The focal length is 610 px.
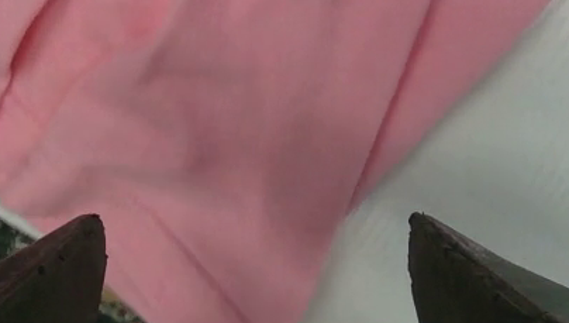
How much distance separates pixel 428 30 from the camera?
0.158 metres

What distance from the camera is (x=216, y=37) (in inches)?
6.63

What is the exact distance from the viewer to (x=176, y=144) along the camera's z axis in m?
0.182

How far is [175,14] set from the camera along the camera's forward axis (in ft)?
0.542

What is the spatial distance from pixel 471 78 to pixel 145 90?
91mm

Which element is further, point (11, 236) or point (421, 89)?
point (11, 236)

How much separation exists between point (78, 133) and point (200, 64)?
0.046 meters

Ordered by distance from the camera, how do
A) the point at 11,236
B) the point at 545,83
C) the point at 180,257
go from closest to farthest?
the point at 545,83 < the point at 180,257 < the point at 11,236

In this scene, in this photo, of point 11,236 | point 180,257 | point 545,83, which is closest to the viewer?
point 545,83

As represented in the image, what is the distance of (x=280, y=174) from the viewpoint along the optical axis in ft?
0.588

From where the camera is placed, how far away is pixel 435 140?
169 mm

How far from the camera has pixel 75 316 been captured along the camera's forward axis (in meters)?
0.120

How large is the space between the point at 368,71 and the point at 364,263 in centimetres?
6.0

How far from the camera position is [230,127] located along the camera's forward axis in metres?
0.177

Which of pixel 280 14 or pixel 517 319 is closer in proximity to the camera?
pixel 517 319

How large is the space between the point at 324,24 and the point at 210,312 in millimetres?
93

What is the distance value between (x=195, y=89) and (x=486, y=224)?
0.091 m

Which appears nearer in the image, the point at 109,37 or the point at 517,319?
the point at 517,319

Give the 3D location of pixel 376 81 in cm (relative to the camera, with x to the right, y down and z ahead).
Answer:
(2.5, -2.2, 16.4)

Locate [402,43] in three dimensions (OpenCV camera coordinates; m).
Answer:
(0.031, -0.031, 0.159)

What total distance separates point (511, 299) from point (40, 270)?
0.076 metres

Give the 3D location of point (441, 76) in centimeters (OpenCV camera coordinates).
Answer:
(4.1, -2.2, 16.2)

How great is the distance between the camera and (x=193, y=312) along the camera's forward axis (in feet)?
0.626
